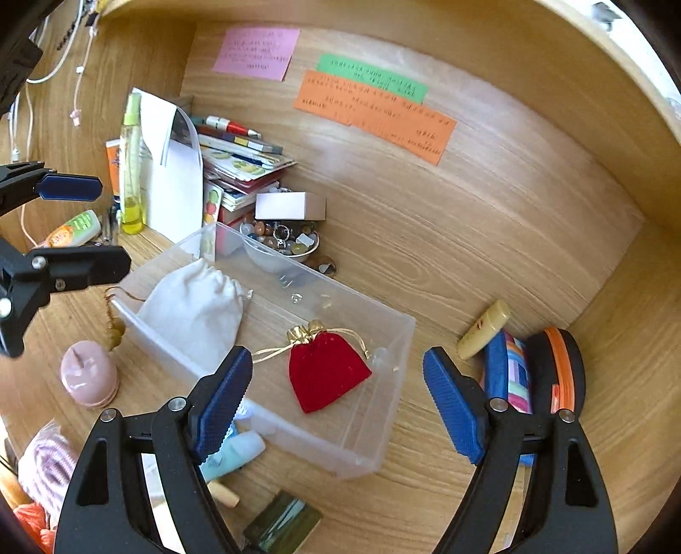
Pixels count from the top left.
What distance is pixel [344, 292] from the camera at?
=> About 27.0 cm.
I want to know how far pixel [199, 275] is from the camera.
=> About 23.7 cm.
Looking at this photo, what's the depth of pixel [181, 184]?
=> About 27.7 cm.
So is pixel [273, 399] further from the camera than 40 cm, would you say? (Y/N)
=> N.
